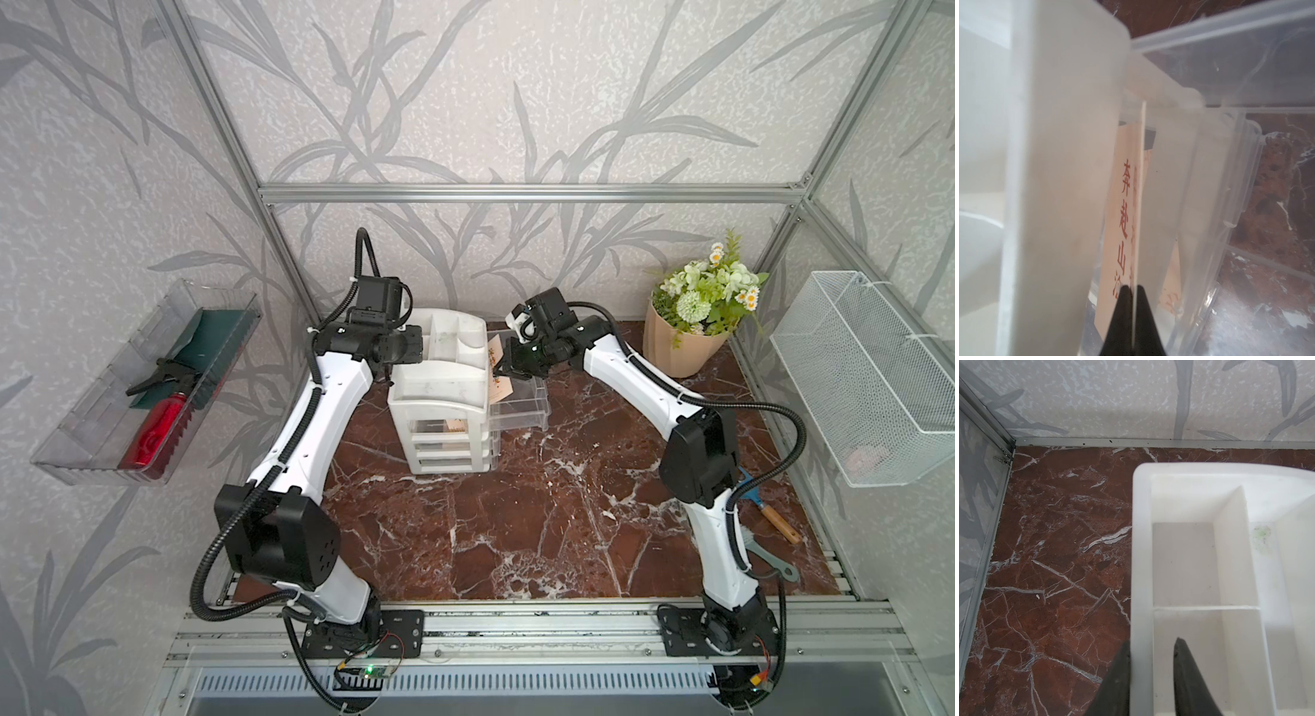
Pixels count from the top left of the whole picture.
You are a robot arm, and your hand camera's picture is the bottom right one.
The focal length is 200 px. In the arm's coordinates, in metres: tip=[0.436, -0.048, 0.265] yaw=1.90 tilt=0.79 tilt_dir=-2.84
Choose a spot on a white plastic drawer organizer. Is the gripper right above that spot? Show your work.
White plastic drawer organizer: pixel (1141, 544)
Spot straight below the gripper: (1153, 650)
Offset right in the image: about -0.006 m
Offset up in the image: about 0.045 m
Image right, in the arm's axes = (cos(yaw), sin(yaw)) = (cos(1.90), sin(1.90)) = (-0.323, 0.946)
Image up, in the arm's axes = (-sin(yaw), cos(yaw)) = (-0.946, -0.323)
Move = offset right * image right + offset up * image up = -0.006 * (-0.323, 0.946) + 0.045 * (-0.946, -0.323) = (-0.041, -0.020) m
Goal = tip + move = (0.436, -0.048) + (-0.041, -0.020) = (0.395, -0.068) m
Length of the move = sqrt((-0.041)^2 + (-0.020)^2) = 0.046 m
Lined up (within 0.02 m)? 0.046 >= 0.02, so no
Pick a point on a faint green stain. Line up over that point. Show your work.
Faint green stain: pixel (1261, 535)
Spot straight below the gripper: (1153, 650)
Offset right in the image: about 0.089 m
Offset up in the image: about 0.070 m
Image right, in the arm's axes = (cos(yaw), sin(yaw)) = (cos(1.90), sin(1.90)) = (-0.323, 0.946)
Image up, in the arm's axes = (-sin(yaw), cos(yaw)) = (-0.946, -0.323)
Move = offset right * image right + offset up * image up = 0.089 * (-0.323, 0.946) + 0.070 * (-0.946, -0.323) = (-0.095, 0.062) m
Goal = tip + move = (0.436, -0.048) + (-0.095, 0.062) = (0.341, 0.014) m
Length of the move = sqrt((-0.095)^2 + 0.062^2) = 0.113 m
Lined up before the move (within 0.02 m)? 0.113 >= 0.02, so no
